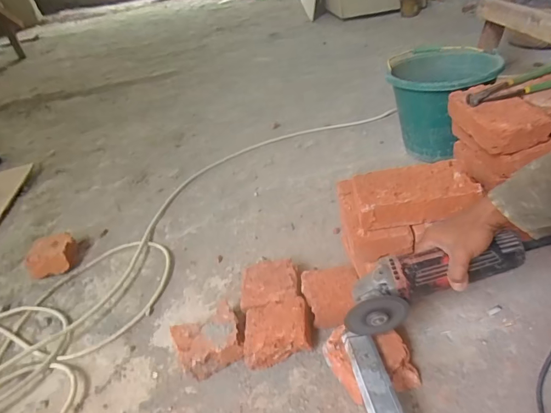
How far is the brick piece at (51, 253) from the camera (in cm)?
88.5
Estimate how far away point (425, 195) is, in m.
0.635
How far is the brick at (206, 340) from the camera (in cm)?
66.0
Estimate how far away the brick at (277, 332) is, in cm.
65.3
